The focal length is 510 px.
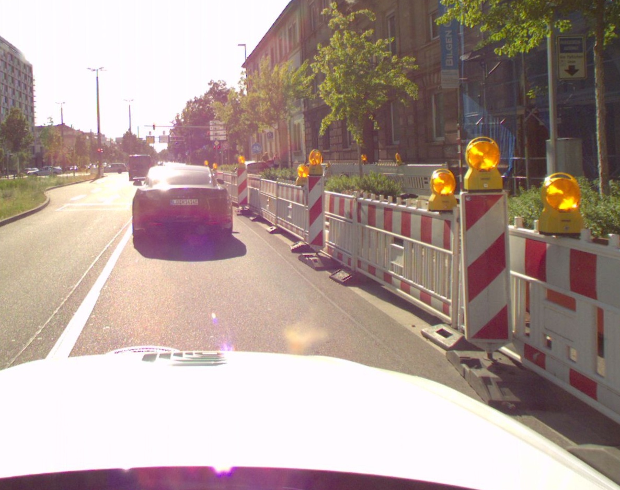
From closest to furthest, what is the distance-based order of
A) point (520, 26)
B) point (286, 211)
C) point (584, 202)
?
1. point (584, 202)
2. point (520, 26)
3. point (286, 211)

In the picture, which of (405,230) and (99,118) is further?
(99,118)

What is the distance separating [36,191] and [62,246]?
41.9ft

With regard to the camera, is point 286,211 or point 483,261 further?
point 286,211

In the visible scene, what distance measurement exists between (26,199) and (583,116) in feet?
53.6

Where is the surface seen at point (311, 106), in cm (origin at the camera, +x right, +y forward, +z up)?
(-3, 3356, 892)

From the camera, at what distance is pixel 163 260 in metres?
7.62

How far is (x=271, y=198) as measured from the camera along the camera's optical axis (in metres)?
11.6

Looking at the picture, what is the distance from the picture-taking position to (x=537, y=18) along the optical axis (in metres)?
7.89

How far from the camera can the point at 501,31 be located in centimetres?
874

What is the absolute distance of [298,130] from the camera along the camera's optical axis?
3776 centimetres

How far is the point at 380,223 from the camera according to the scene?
6.16m

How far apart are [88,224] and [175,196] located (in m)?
3.92

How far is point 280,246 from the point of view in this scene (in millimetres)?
8937

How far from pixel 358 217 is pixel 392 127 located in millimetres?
16917

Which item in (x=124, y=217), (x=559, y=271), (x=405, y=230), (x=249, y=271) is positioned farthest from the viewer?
(x=124, y=217)

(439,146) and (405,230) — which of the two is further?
(439,146)

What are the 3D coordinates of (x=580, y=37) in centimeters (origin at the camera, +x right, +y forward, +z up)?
(437, 953, 350)

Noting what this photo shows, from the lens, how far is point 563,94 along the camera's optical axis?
11621 millimetres

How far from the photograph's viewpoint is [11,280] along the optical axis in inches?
236

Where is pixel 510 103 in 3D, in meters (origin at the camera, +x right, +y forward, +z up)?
(5.38, 15.72, 4.01)

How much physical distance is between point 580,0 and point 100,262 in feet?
25.1

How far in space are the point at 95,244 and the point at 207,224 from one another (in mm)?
2179
